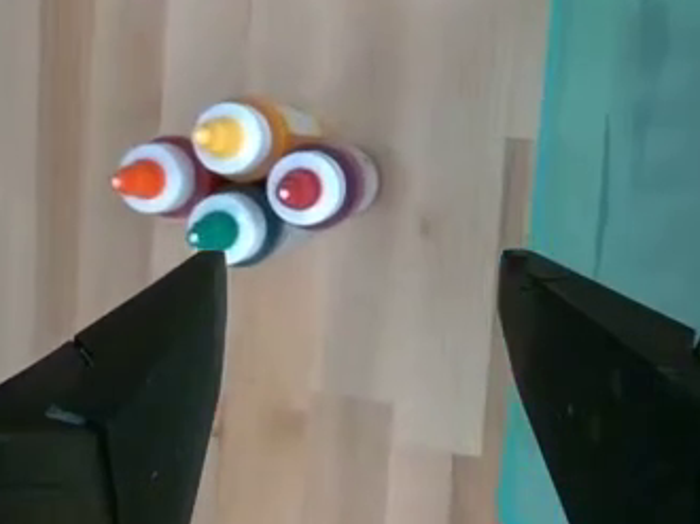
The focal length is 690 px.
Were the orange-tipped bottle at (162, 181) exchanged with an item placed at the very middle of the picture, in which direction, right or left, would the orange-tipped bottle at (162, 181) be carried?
Right.
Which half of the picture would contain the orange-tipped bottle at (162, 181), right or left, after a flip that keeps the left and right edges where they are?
Left.
